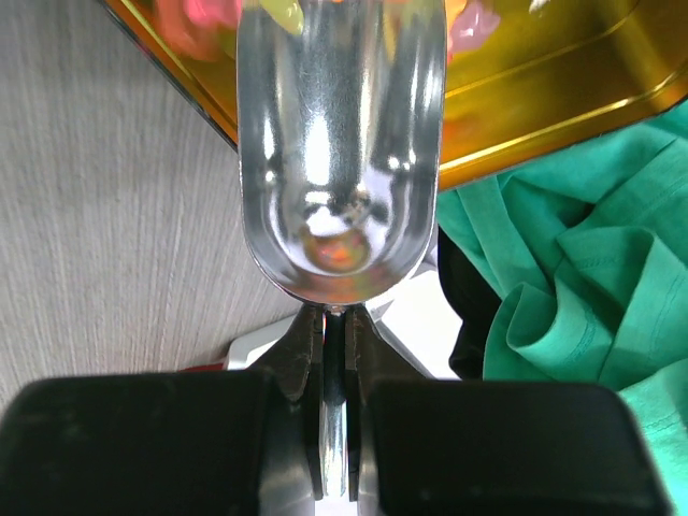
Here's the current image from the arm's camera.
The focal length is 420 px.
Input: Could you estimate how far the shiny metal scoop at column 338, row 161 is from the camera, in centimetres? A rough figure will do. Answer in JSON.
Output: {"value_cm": 10}
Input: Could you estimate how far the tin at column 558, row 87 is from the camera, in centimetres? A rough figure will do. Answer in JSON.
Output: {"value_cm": 19}
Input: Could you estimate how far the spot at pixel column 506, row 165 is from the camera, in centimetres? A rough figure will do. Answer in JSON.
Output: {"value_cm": 19}
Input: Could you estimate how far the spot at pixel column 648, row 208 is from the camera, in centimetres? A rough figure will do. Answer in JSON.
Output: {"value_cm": 24}
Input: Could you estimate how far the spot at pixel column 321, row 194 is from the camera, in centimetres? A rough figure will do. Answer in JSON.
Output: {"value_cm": 10}
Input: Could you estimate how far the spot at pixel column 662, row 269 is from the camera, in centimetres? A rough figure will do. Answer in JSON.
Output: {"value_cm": 20}
